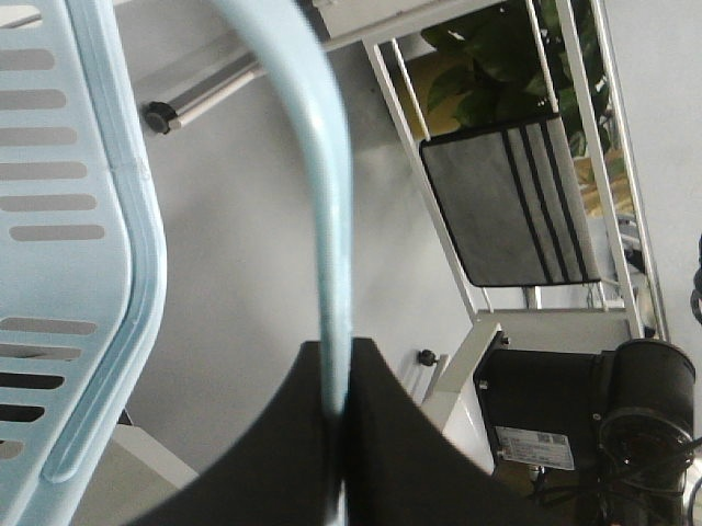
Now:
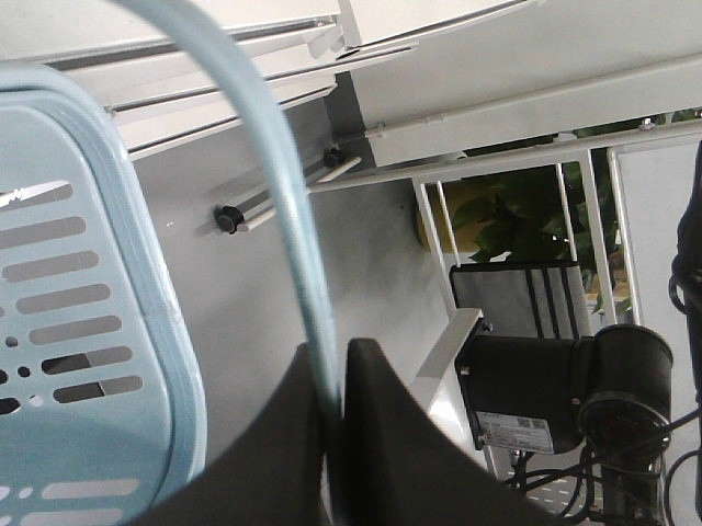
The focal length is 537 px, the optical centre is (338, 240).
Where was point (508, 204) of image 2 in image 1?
[486, 67]
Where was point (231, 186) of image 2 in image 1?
[157, 79]
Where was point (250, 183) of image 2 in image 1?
[179, 75]
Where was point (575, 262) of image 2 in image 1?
[556, 114]
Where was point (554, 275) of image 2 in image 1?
[534, 134]
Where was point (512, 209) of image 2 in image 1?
[490, 73]
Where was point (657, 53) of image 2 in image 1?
out of view
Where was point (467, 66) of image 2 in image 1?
out of view
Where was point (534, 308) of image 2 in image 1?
[515, 174]
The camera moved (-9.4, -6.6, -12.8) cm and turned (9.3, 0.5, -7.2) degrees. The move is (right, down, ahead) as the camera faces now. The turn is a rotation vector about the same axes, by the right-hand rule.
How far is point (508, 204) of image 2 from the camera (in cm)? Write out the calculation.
Same point in image 1: (486, 67)
Lens distortion: small
Without the rotation = (486, 67) rotated by (-9.3, -0.5, 7.2) degrees = (490, 178)
Shift in y = 178 − 204 = -26 px
Pixels from centre = 178 − 240 = -62 px
Depth = (focal length × move down − pixels from centre × move ahead) / shift = (537 × (-6.6) − (-62) × (-12.8)) / (-26) = (-3544.2 − 793.6) / (-26) = -4337.8 / (-26) = 166.8 cm
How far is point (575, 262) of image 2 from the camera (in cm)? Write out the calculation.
Same point in image 1: (556, 114)
Lens distortion: small
Without the rotation = (556, 114) rotated by (-9.3, -0.5, 7.2) degrees = (555, 230)
Shift in y = 230 − 262 = -32 px
Pixels from centre = 230 − 240 = -10 px
Depth = (focal length × move down − pixels from centre × move ahead) / shift = (537 × (-6.6) − (-10) × (-12.8)) / (-32) = (-3544.2 − 128) / (-32) = -3672.2 / (-32) = 114.8 cm
